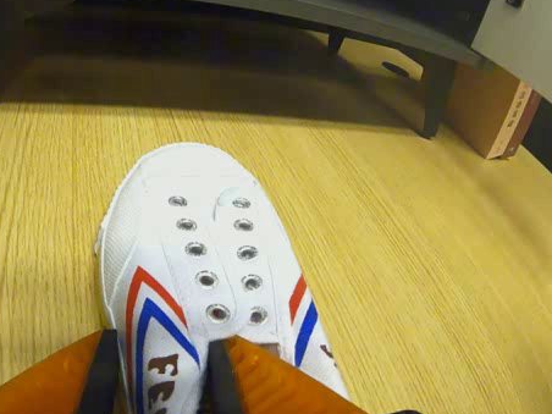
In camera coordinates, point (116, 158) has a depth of 22.4 centimeters.
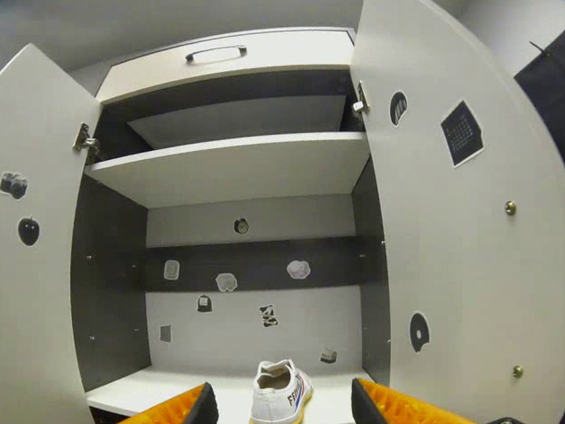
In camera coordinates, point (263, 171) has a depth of 54.0 centimeters.
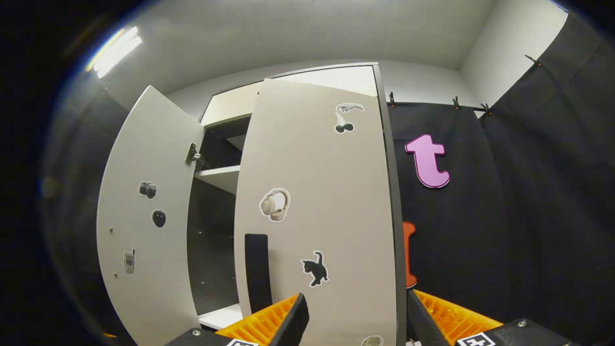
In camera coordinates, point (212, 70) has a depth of 206.8 centimeters.
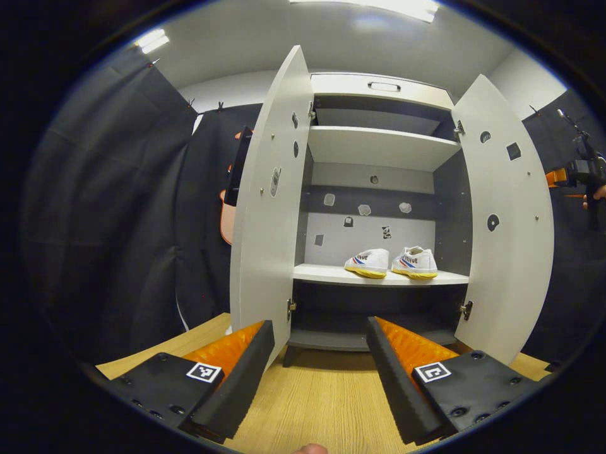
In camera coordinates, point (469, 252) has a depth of 41.9 centimeters.
